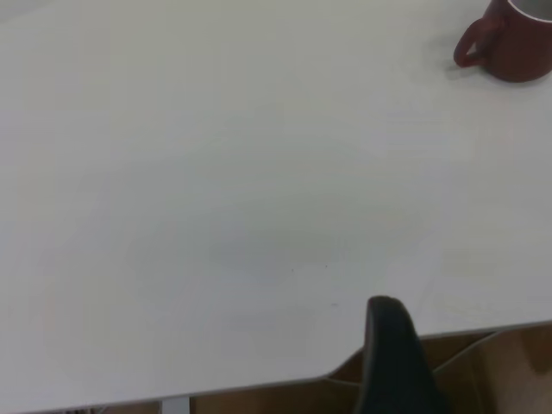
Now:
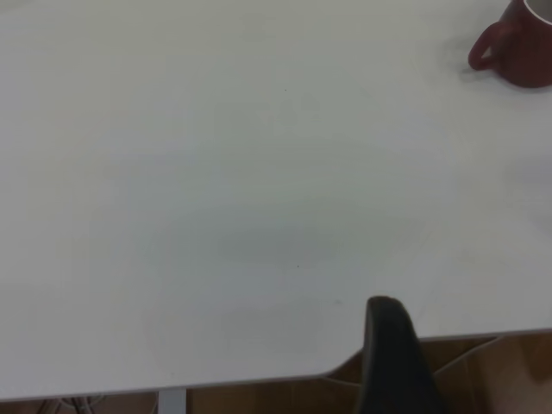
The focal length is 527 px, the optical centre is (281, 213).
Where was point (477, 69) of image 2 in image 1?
[463, 66]
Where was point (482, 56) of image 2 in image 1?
[467, 53]
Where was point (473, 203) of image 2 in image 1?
[464, 199]
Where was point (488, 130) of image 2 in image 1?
[477, 126]
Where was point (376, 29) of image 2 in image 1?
[361, 31]
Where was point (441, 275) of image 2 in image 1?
[436, 272]
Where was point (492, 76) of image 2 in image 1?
[478, 72]
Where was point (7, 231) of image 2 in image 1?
[2, 248]
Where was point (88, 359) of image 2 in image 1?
[88, 372]
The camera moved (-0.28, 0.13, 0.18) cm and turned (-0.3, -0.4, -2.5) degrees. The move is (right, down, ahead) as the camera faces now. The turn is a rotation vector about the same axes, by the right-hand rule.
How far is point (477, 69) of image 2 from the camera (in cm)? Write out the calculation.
In image 1: (463, 66)
Lens distortion: small
With the camera's turn undone = (463, 66) rotated by (0.3, 0.4, 2.5) degrees = (474, 71)
Parallax in x = 474 - 477 = -3 px, too small to triangulate
Depth ~ 58.5 cm
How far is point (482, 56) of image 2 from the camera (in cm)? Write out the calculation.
In image 1: (467, 53)
Lens distortion: small
With the camera's turn undone = (467, 53) rotated by (0.3, 0.4, 2.5) degrees = (478, 58)
Parallax in x = 478 - 482 = -4 px, too small to triangulate
Depth ~ 57.7 cm
